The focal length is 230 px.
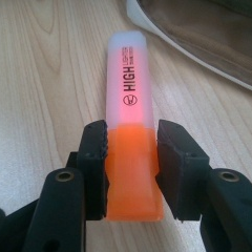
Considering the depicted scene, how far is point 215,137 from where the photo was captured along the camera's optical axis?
0.442ft

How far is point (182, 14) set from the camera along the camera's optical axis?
0.16 meters

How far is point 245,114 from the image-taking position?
0.459ft

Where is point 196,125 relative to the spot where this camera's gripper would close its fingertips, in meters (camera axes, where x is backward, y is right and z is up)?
(-0.025, 0.040, 0.007)

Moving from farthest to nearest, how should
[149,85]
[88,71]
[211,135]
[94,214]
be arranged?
[88,71] → [211,135] → [149,85] → [94,214]

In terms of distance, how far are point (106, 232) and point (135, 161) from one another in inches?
2.30

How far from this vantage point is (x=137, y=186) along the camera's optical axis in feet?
0.24

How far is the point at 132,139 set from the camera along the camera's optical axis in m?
0.09

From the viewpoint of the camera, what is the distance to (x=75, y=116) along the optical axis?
0.473ft

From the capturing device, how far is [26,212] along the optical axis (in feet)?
0.21

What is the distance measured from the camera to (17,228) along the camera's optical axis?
5.9cm

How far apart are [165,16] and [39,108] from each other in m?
0.11

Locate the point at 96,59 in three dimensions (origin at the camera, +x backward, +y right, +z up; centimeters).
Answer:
(-16.1, -2.2, 4.7)

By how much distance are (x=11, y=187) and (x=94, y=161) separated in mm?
88

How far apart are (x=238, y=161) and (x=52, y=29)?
160mm

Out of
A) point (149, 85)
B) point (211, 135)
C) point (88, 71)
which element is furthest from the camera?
point (88, 71)

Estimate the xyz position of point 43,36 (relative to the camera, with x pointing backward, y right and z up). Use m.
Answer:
(-0.173, -0.064, 0.070)

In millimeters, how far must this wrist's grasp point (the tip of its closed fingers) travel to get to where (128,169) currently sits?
37

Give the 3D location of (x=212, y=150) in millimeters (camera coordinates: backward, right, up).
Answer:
(-132, 49, -14)

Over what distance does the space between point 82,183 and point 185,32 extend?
0.13 m

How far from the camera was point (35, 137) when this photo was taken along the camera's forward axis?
0.457 ft

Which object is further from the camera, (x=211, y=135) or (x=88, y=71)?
(x=88, y=71)

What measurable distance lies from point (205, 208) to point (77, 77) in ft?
0.39

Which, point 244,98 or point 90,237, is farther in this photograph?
point 244,98

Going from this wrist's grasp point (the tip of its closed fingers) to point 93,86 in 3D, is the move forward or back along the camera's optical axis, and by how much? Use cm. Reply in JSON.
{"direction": "forward", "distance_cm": 3.9}

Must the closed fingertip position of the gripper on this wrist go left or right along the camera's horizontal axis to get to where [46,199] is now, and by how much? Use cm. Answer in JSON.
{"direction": "left", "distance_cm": 2.2}
